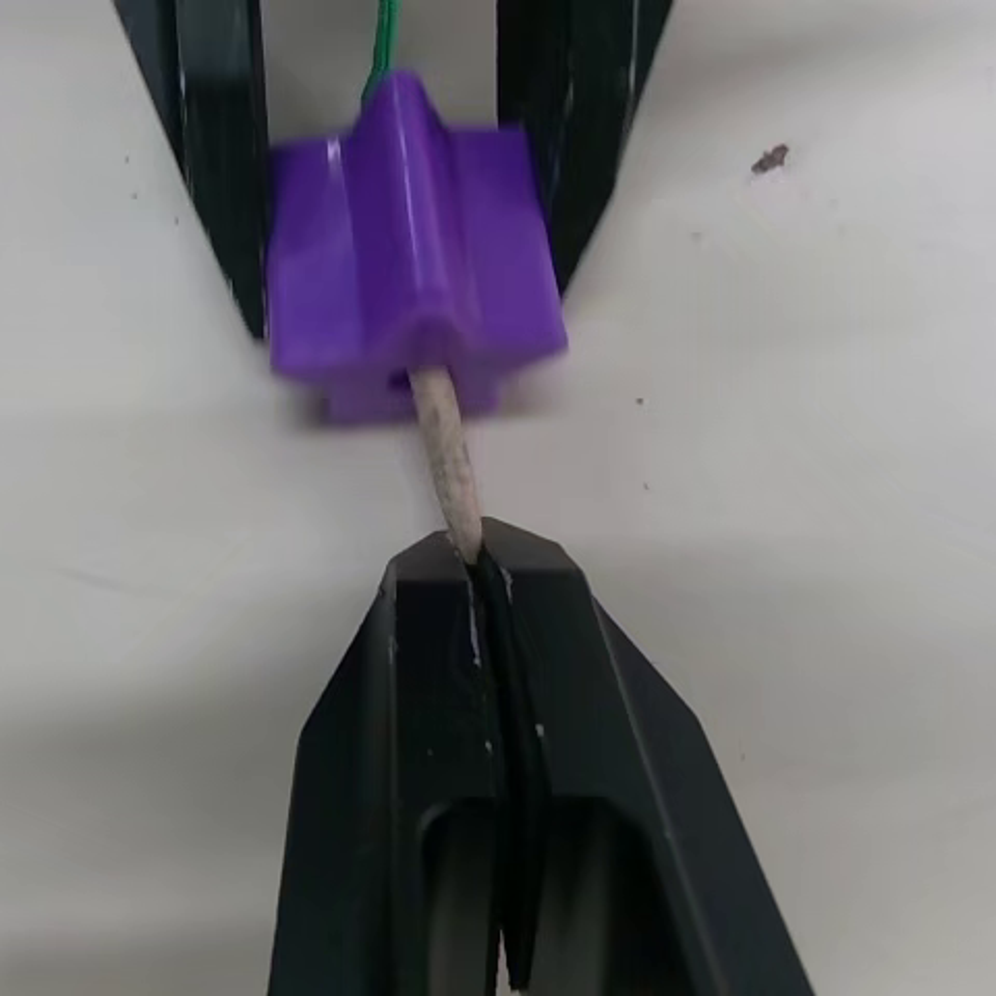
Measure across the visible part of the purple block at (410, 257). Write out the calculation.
True size ≈ 3.3 cm
Edges: (395, 73), (420, 367)
Size in the image = sqrt((420 - 395)^2 + (367 - 73)^2) = 295 px
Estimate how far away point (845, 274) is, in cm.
11.7
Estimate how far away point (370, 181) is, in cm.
8.9
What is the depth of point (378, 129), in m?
0.089
